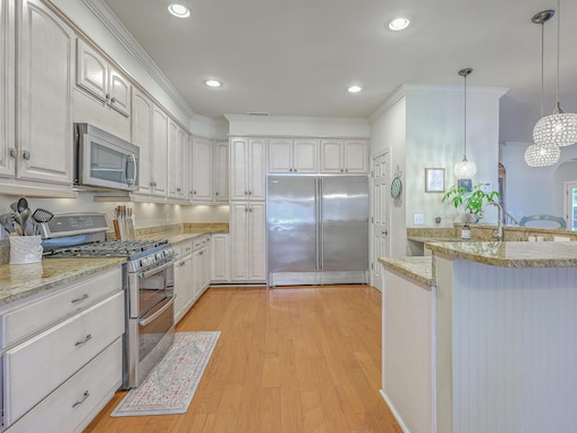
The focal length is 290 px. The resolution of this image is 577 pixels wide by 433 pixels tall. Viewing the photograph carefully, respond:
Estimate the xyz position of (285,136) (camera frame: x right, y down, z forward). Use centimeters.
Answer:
(-4, -124, 439)

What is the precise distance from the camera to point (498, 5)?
195 cm

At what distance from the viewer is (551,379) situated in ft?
3.84

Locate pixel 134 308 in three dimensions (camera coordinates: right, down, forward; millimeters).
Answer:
(-1002, 601, 1897)

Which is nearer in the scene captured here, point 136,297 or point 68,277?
point 68,277

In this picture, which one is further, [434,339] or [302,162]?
[302,162]

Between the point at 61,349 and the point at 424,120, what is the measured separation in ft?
12.2

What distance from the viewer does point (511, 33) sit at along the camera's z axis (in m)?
2.26

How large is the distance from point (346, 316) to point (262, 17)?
2946 millimetres

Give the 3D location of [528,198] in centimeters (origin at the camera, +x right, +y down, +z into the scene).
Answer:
(522, -39, 606)

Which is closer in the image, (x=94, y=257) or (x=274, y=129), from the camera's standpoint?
(x=94, y=257)

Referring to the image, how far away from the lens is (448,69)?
2.87 m

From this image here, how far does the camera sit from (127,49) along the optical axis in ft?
8.06

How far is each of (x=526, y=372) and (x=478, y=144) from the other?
9.74ft

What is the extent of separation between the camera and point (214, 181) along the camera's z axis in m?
4.68

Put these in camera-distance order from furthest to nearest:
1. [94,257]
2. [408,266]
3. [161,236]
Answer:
[161,236], [94,257], [408,266]

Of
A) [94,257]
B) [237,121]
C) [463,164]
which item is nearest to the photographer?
[94,257]

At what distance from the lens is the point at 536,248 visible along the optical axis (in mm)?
1131

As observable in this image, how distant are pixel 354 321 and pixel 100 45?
329 cm

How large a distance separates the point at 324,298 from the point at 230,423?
2.37 meters

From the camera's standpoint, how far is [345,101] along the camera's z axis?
375cm

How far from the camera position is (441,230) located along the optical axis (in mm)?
3336

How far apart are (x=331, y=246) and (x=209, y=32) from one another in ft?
10.3
